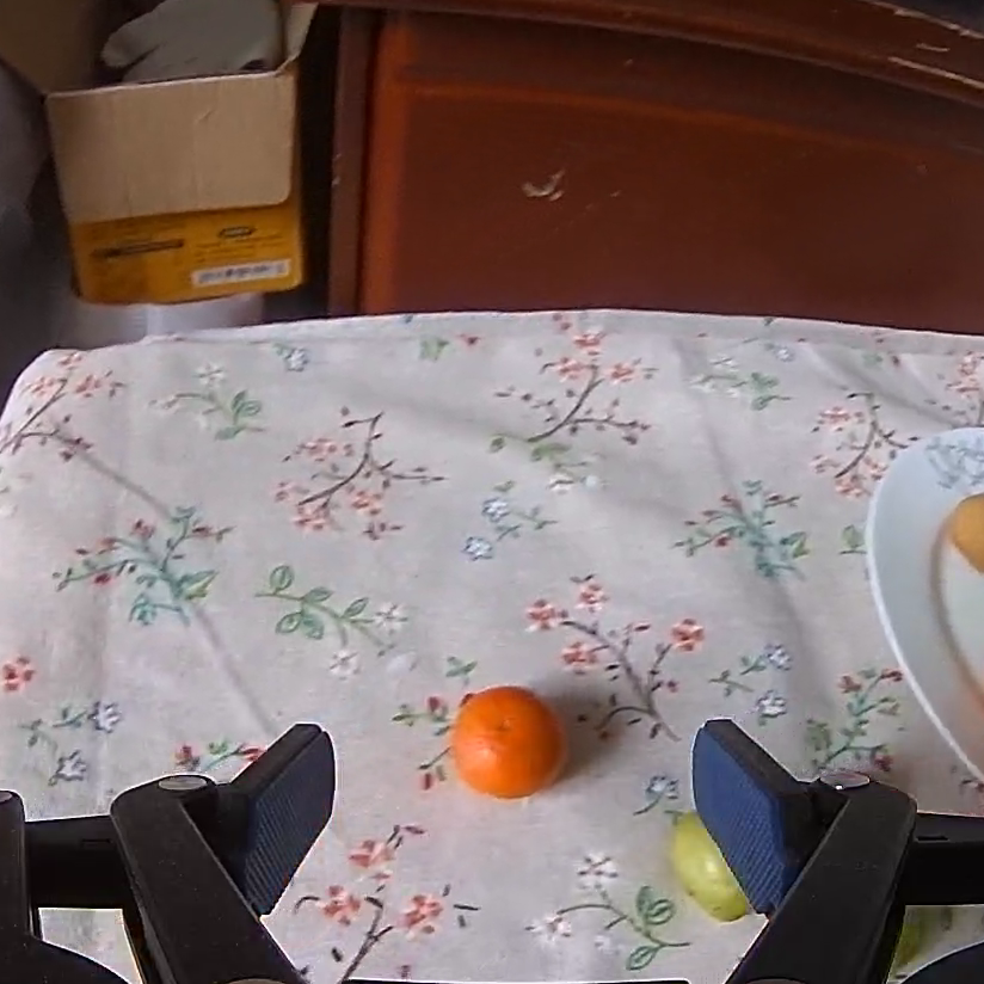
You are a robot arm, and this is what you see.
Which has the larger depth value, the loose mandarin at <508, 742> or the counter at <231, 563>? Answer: counter
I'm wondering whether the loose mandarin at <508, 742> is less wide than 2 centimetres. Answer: nope
